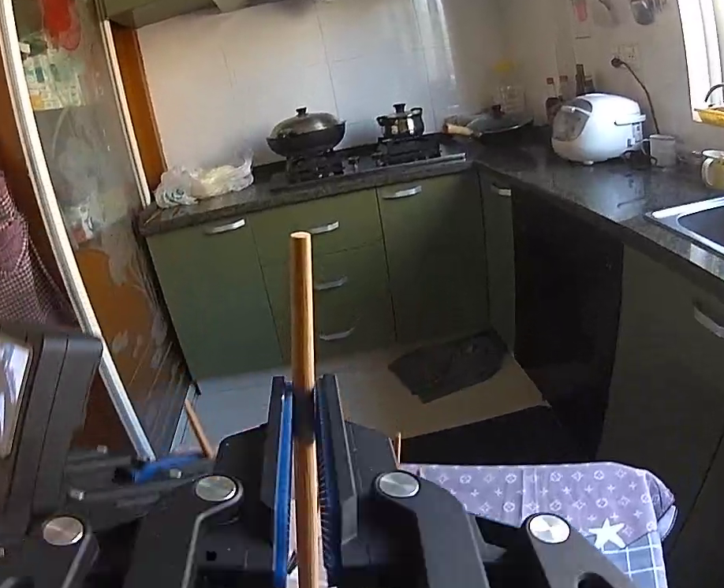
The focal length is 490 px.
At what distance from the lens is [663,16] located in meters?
1.138

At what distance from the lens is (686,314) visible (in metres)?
0.760

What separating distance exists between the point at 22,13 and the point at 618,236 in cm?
162.8

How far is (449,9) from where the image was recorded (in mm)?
2010

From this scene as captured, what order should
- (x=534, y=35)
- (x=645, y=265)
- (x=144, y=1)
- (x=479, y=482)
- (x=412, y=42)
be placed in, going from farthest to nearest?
(x=412, y=42), (x=534, y=35), (x=144, y=1), (x=645, y=265), (x=479, y=482)

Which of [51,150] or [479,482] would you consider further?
[51,150]

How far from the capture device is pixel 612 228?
0.961 meters

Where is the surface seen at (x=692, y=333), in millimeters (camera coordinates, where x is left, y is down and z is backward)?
(-619, 76, -748)

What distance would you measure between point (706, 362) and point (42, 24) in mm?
1855

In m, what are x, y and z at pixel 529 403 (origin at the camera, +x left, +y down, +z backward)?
(-0.612, 0.395, -1.658)

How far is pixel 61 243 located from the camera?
3.536 ft

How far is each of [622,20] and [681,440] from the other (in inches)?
53.76

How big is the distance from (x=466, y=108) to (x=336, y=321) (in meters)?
1.198

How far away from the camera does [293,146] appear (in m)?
1.810

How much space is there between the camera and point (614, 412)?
1.103 meters

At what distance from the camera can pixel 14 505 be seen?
138mm

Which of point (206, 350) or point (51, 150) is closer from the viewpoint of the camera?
point (51, 150)

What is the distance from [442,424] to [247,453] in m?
1.650

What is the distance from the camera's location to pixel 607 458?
1.158 metres

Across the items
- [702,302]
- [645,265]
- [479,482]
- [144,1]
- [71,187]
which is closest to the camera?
[479,482]

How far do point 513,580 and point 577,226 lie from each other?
1.199 meters

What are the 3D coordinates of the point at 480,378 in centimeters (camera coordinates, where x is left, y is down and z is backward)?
(-46.9, 33.0, -184.9)

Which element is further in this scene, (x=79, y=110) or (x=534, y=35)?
(x=534, y=35)
